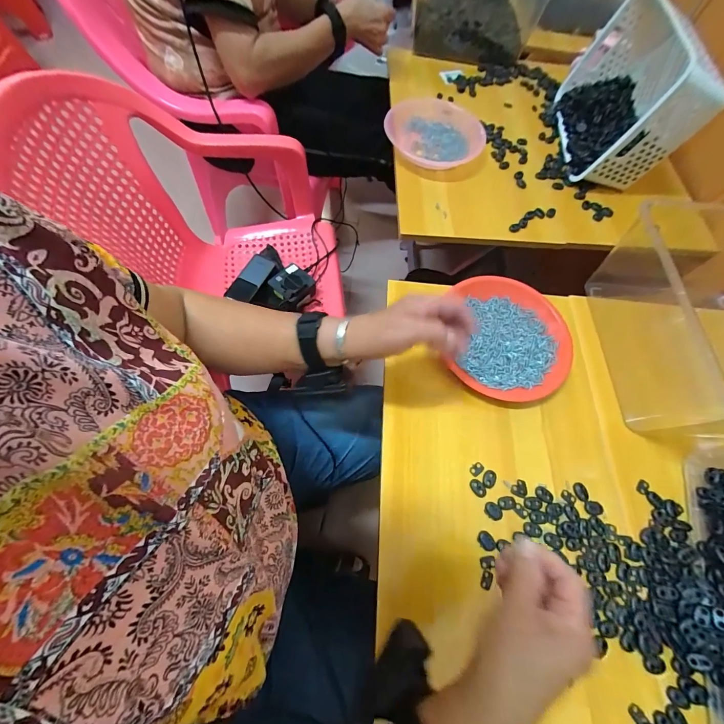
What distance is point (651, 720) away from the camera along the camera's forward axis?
0.33 meters

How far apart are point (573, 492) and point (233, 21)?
906 millimetres

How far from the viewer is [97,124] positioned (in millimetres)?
498

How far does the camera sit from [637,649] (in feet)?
1.14

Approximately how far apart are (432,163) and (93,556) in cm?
70.4

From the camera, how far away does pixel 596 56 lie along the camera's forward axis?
0.66 metres

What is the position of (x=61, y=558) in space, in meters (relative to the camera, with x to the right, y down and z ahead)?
(-0.146, 0.095, 0.160)

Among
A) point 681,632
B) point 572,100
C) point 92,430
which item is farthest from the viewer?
point 572,100

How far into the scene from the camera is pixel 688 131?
20.90 inches

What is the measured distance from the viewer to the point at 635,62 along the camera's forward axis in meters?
0.66

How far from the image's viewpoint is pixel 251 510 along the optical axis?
293mm

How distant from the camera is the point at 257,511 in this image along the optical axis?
303mm

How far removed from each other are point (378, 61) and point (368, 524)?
1391 mm

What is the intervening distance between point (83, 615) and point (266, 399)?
1.172 feet

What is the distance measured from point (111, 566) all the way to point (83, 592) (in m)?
0.01

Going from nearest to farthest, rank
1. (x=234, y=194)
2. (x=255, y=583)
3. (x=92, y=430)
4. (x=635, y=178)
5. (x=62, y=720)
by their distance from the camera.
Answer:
(x=62, y=720)
(x=92, y=430)
(x=255, y=583)
(x=635, y=178)
(x=234, y=194)

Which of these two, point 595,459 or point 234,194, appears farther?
point 234,194

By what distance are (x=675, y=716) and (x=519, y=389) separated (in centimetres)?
35.2

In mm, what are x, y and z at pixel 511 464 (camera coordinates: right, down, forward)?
(190, 130, 419)

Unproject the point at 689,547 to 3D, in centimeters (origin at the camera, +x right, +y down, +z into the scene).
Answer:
(38.2, 21.6, 38.4)

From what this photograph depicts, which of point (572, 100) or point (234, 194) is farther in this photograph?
point (234, 194)

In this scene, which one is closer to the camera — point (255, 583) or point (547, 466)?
point (255, 583)

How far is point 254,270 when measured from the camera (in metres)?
0.70
